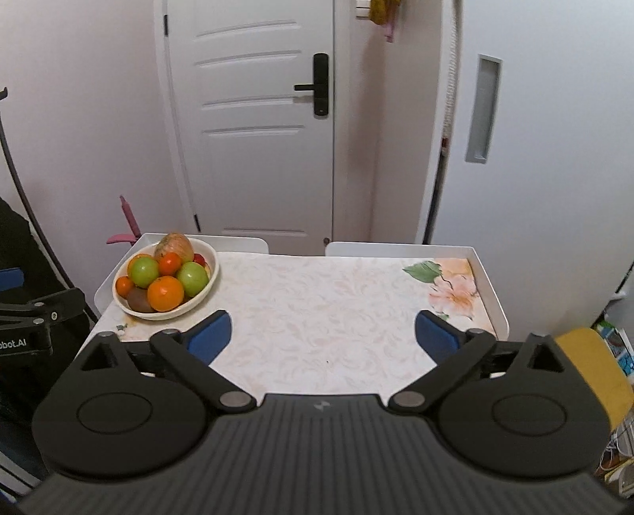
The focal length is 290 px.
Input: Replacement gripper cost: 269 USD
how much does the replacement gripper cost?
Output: The replacement gripper costs 269 USD.
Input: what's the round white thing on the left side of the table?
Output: a bowl of fruit
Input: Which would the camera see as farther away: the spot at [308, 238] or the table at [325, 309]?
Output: The spot at [308, 238]
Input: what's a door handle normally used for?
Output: It's used to open and close a door.
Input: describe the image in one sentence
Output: A robot's black arms with blue parts face a table with a floral covering and a white bowl of fruit, with a closed white door behind it.
